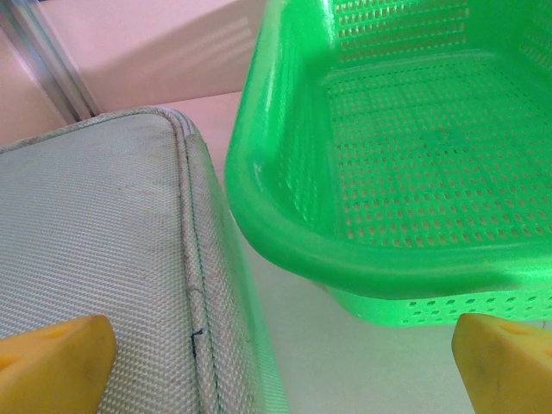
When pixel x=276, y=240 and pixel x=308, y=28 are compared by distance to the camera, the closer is pixel x=276, y=240.
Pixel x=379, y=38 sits 37 cm from the camera.
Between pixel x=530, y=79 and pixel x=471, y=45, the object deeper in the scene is pixel x=471, y=45.
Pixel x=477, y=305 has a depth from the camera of 14 cm.
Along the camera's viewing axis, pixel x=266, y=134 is 15 cm out.
